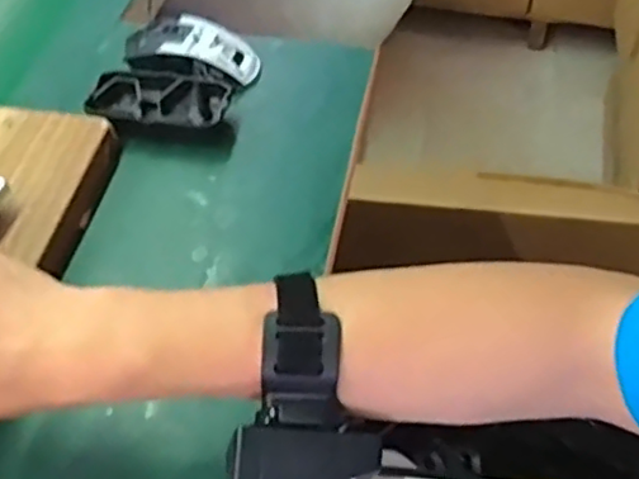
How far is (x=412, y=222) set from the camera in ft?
3.366

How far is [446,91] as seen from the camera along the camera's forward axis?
76.63 inches

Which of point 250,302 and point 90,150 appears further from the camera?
point 90,150

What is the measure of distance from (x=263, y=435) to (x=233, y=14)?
0.981 m

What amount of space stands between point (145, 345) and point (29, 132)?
0.295m

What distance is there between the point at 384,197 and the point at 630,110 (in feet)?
2.004

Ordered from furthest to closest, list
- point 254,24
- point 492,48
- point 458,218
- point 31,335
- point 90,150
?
1. point 492,48
2. point 254,24
3. point 458,218
4. point 90,150
5. point 31,335

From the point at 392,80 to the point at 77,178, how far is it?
1.510 metres

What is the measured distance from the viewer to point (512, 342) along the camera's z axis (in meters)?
0.377

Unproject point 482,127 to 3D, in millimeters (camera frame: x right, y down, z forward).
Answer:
(438, -301, 1968)

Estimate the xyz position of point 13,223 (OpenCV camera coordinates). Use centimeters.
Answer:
(-21.0, -1.2, 52.4)

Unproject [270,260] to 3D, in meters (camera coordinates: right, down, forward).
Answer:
(-0.035, 0.015, 0.543)

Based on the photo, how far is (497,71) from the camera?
1867mm

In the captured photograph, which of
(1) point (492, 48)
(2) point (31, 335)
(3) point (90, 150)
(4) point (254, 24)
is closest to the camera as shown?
(2) point (31, 335)

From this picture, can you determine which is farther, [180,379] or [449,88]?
[449,88]

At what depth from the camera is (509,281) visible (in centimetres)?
38.2

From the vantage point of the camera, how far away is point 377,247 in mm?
1029

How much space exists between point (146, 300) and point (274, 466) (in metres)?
0.099

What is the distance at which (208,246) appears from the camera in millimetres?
542

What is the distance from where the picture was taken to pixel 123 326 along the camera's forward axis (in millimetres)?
356

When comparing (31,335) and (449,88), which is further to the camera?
(449,88)

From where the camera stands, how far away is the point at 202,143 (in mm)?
593

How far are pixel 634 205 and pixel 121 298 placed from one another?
2.892ft
